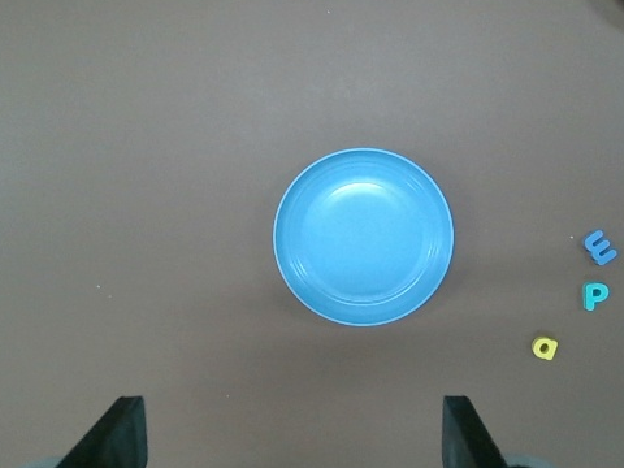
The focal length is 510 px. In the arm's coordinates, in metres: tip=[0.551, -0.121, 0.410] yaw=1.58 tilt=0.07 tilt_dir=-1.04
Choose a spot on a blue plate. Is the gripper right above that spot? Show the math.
Blue plate: at (364, 237)
Going straight down, the gripper lands at: (340, 228)
Offset right in the image ≈ 0.027 m
Offset up in the image ≈ -0.011 m
Image right, in the arm's axes = (cos(yaw), sin(yaw)) = (cos(1.58), sin(1.58)) = (-0.009, 1.000)
Image up, in the arm's axes = (-sin(yaw), cos(yaw)) = (-1.000, -0.009)
Move = offset right × image right + offset up × image up = 0.027 × (-0.009, 1.000) + (-0.011) × (-1.000, -0.009) = (0.011, 0.027) m
Target = tip + move = (0.551, -0.121) + (0.011, 0.027) = (0.562, -0.094) m
Distance to move = √(0.011² + 0.027²) = 0.029 m
Lined up (within 0.02 m)? 0.029 ≥ 0.02, so no
